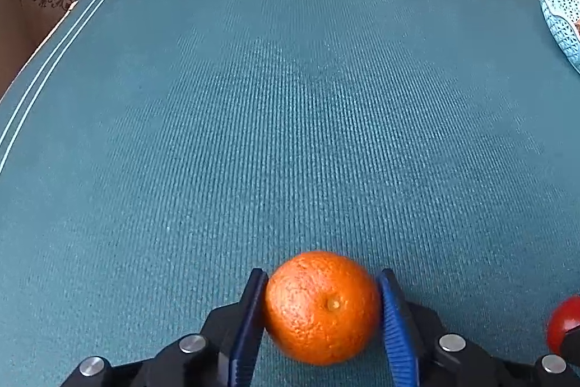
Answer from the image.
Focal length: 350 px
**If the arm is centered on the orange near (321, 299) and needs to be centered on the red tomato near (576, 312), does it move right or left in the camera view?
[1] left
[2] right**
[2]

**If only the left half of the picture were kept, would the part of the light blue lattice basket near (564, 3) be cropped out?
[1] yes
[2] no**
[1]

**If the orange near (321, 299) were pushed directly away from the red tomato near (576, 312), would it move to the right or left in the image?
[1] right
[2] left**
[2]

